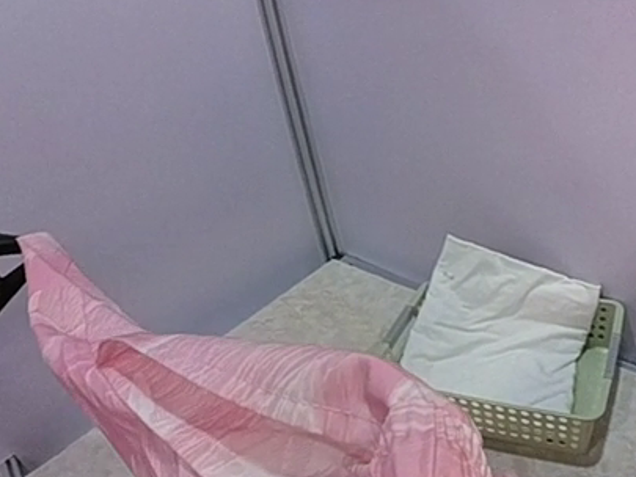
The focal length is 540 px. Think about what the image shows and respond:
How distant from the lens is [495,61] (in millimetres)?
600

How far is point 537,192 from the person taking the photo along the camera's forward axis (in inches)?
25.31

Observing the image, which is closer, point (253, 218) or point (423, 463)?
point (423, 463)

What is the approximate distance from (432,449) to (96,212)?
78.8 cm

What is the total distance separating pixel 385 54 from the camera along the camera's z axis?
73.4 cm

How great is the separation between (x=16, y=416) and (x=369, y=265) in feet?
2.28

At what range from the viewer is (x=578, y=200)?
599mm

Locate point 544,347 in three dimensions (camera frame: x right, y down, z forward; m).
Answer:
(0.305, 0.150, 0.672)

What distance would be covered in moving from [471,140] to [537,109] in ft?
0.39

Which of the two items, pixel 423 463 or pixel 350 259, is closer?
pixel 423 463

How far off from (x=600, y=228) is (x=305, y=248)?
60.7 cm

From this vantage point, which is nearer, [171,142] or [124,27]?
[124,27]

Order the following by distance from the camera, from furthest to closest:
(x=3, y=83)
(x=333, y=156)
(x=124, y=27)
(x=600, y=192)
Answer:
(x=333, y=156) → (x=124, y=27) → (x=3, y=83) → (x=600, y=192)

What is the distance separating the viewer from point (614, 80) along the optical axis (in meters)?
0.49

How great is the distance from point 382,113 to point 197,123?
0.30m

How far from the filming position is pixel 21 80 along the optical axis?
0.66 m

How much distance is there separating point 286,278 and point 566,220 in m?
0.58

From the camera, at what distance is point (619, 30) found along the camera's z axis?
458 millimetres

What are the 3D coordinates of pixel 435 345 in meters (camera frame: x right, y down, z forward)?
(0.159, 0.147, 0.707)

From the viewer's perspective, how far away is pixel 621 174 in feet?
1.76

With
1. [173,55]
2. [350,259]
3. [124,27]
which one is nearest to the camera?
[124,27]

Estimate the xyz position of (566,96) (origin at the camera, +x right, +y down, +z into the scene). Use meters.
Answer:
(0.278, -0.163, 0.547)

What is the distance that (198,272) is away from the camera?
928 mm
